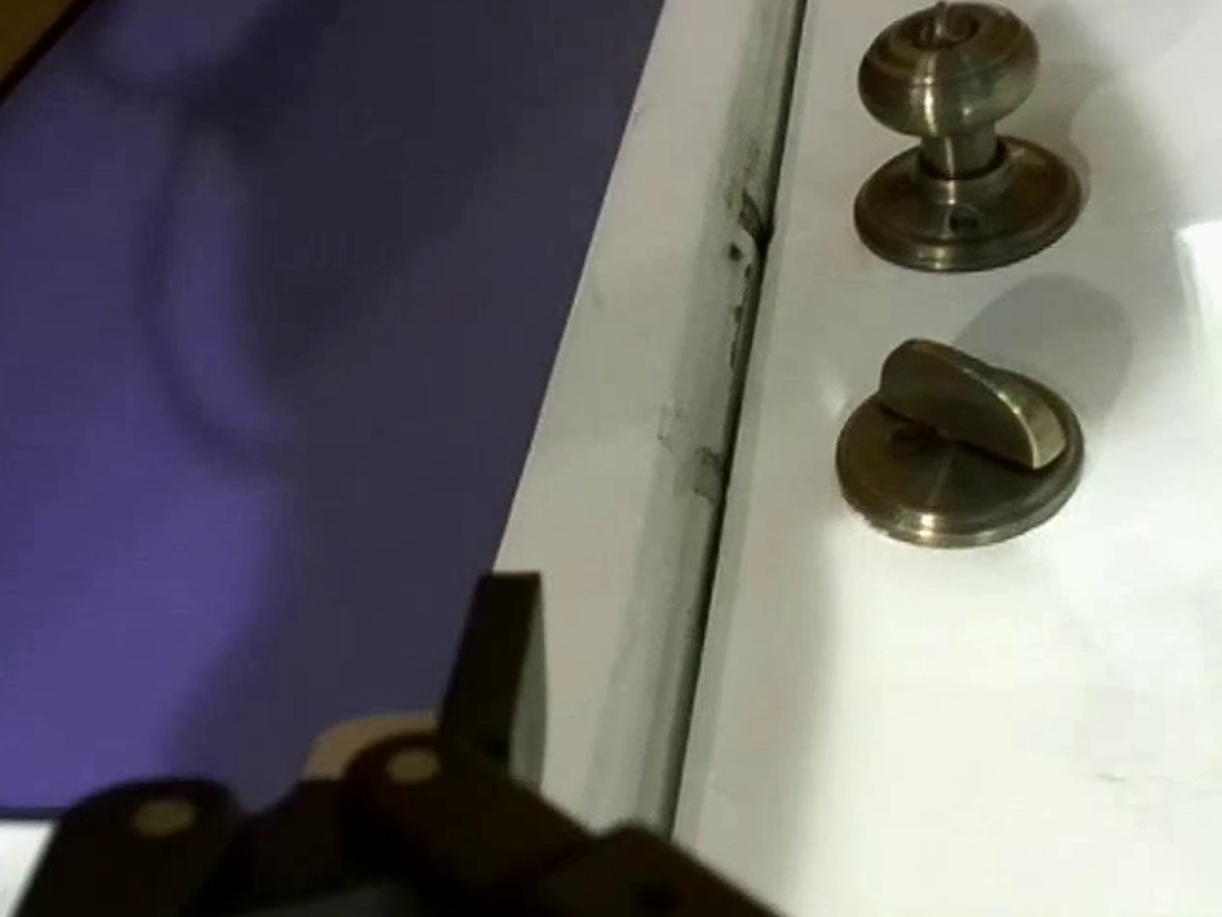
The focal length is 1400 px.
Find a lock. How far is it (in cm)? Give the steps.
Position in the image: (961, 451)
Endpoints: (852, 413), (1065, 501)
Size in the image = sqrt((1065 - 852)**2 + (501 - 413)**2) = 230 px
Actual size ~ 6.0 cm
Distance = focal length * actual size / size in the image = 1400 * 6.0 / 230 = 36.5 cm
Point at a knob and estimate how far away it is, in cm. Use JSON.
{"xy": [951, 127], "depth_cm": 39.9}
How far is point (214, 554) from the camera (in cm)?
39.8
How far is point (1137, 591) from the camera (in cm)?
32.0
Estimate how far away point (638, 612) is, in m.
0.325
